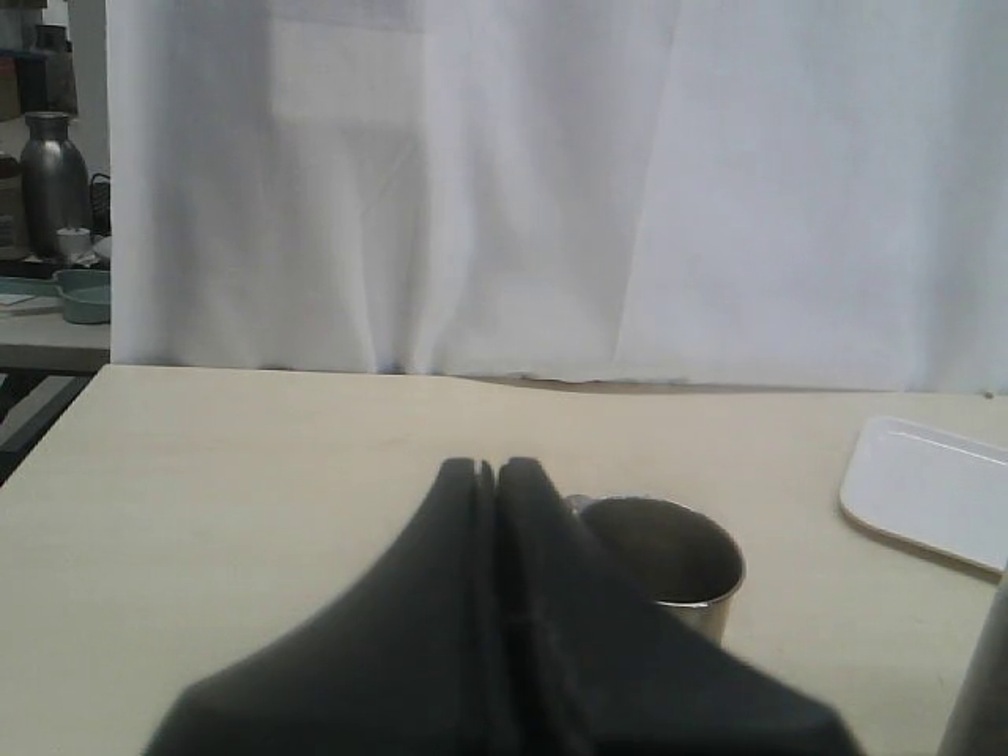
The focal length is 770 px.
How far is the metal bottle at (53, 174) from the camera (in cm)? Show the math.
Real size ≈ 15.5 cm
Opposite edges: (48, 112), (59, 228)
Apparent size = √((59 − 48)² + (228 − 112)²) = 117 px
Distance = focal length × real size / apparent size = 770 × 15.5 / 117 = 102.0 cm
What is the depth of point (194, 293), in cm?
68.1
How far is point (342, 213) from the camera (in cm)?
66.7
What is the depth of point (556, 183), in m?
0.658
